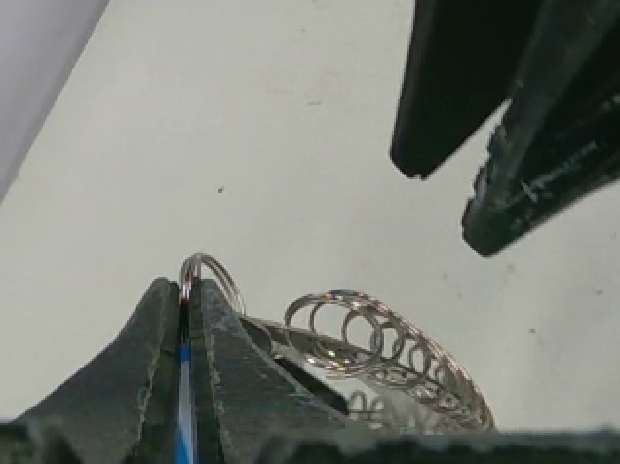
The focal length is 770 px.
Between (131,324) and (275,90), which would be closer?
(131,324)

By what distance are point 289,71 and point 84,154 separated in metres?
0.206

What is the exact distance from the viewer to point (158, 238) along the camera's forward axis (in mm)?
607

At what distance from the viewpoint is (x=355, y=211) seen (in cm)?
55.1

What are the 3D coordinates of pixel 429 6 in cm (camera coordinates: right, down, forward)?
(2.8, -5.4, 18.6)

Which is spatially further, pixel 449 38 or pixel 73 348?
pixel 73 348

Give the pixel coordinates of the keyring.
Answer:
[205, 266]

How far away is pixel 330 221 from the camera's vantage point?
0.554 m

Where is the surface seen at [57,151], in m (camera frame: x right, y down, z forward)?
(-0.240, -0.077, 0.701)

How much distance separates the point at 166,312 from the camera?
0.119m

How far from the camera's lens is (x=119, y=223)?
630mm

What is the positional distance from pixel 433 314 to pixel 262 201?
0.530 feet

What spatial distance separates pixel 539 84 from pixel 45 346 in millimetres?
524

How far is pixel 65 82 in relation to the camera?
0.746 meters

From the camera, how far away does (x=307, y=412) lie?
8.5 cm

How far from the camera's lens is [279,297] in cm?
54.3

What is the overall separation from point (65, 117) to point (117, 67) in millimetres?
72
